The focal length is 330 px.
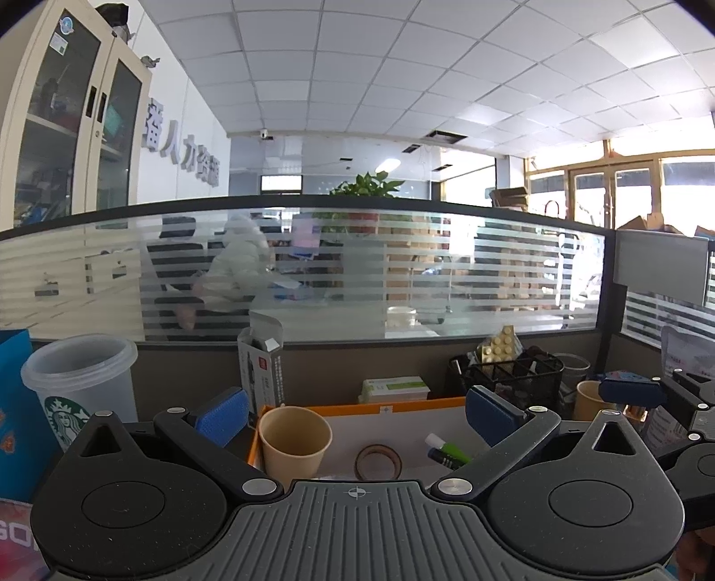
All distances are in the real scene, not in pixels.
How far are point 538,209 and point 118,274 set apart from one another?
5.54 metres

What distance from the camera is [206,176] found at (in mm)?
3322

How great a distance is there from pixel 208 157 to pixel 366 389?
379.0cm

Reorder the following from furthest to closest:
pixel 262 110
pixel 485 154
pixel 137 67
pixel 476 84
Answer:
pixel 485 154 → pixel 262 110 → pixel 476 84 → pixel 137 67

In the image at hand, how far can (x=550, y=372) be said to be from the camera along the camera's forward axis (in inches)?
18.44

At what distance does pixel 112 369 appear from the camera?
0.895 feet

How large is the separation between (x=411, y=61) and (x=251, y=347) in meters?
2.94

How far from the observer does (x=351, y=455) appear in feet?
1.23

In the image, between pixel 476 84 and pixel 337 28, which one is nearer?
pixel 337 28

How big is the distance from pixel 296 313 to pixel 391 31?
2.48m

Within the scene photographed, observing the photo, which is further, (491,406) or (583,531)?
(491,406)

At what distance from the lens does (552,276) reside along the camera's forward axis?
0.54 m

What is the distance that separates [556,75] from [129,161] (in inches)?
126.27

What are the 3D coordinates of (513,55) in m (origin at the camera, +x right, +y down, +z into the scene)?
(1.248, -2.045, 1.894)

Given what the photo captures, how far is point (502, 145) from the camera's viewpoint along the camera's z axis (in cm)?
438.3

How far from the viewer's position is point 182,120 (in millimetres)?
2345

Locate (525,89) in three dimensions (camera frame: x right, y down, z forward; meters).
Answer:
(1.647, -2.164, 2.469)

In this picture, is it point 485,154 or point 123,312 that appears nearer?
point 123,312

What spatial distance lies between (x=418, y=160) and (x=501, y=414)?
5.58 m

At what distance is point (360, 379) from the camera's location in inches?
20.13

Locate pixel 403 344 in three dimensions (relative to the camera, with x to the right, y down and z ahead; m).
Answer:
(0.070, 0.056, 0.512)

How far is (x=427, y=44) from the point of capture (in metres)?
1.97

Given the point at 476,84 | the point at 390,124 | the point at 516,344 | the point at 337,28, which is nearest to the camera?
the point at 516,344
